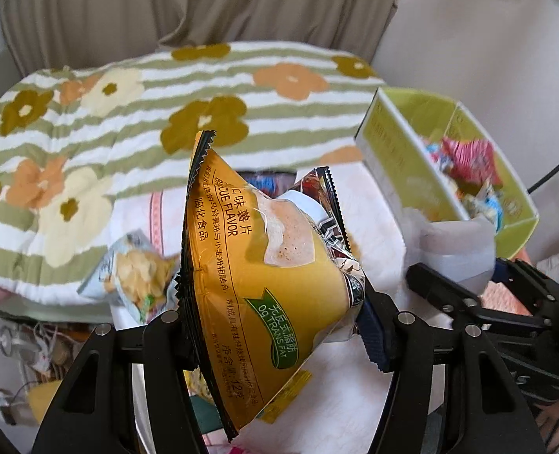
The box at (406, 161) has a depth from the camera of 29.1 cm.
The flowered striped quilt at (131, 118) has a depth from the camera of 61.2 cm.
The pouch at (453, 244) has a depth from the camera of 11.9 cm.
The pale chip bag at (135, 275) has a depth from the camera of 19.1 cm.
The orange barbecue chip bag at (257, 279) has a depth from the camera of 7.5 cm.
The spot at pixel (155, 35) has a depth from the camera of 82.8 cm.
